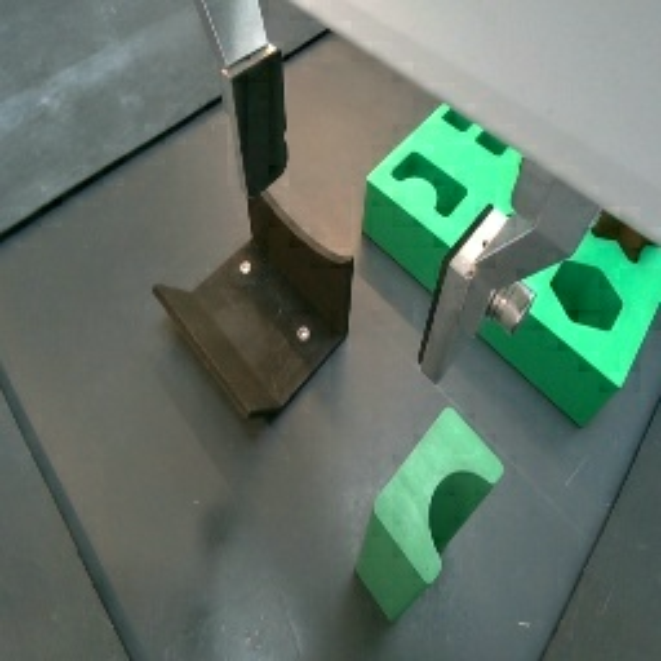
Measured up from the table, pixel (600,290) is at 3.9cm.
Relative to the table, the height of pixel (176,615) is 0.0cm.
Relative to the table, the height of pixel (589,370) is 4.5cm.
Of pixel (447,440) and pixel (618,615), pixel (618,615) is lower.
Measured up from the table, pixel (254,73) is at 20.6cm.
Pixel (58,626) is 2.8cm above the table.
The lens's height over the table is 28.6cm.
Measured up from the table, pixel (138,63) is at 4.6cm.
